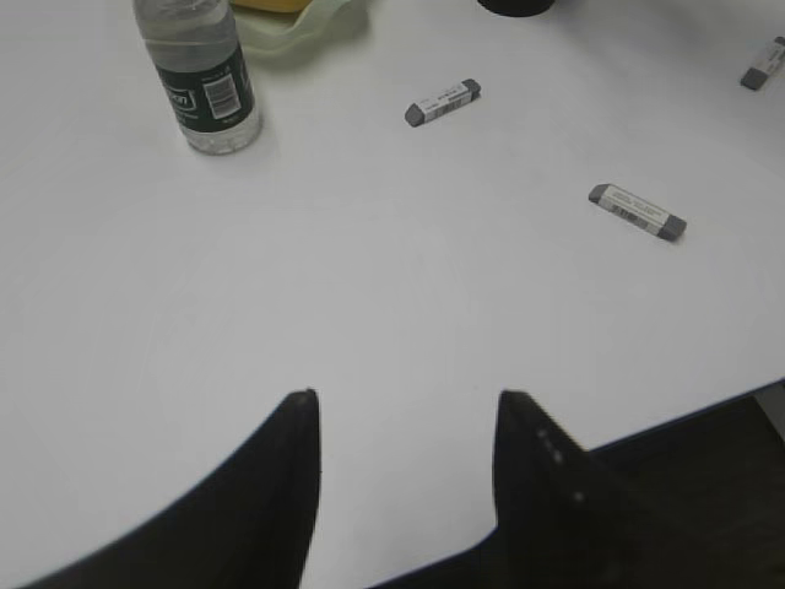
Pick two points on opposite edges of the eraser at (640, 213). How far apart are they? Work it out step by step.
True size ≈ 6.6 cm
Opposite edges: (592, 189), (682, 234)
Size in the image = sqrt((682 - 592)^2 + (234 - 189)^2) = 101 px
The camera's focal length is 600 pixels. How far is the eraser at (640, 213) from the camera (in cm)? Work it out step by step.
Depth = focal length * true size / size in the image = 600 * 6.6 / 101 = 39.2 cm
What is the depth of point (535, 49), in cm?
51.9
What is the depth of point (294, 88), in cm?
49.6
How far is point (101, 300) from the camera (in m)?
0.389
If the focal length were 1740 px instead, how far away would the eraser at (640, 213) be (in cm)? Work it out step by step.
Depth = focal length * true size / size in the image = 1740 * 6.6 / 101 = 113.7 cm
